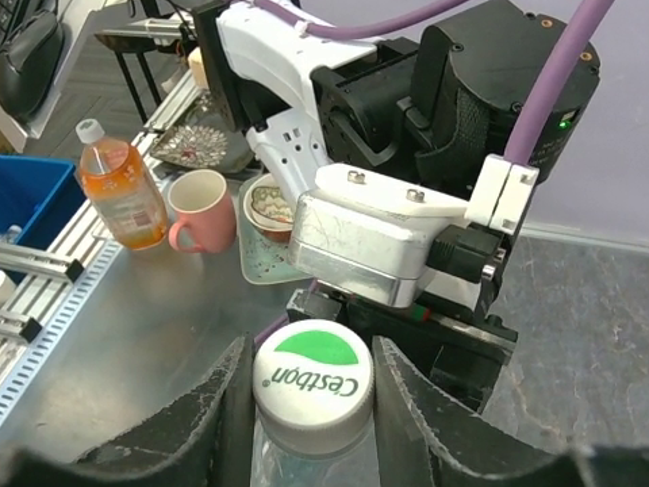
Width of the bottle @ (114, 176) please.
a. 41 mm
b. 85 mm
b
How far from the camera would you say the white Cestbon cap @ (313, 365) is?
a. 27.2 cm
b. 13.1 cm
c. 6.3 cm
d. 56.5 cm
b
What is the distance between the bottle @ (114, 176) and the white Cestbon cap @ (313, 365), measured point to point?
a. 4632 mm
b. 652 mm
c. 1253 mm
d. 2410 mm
b
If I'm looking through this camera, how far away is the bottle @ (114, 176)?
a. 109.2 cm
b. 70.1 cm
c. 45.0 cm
b
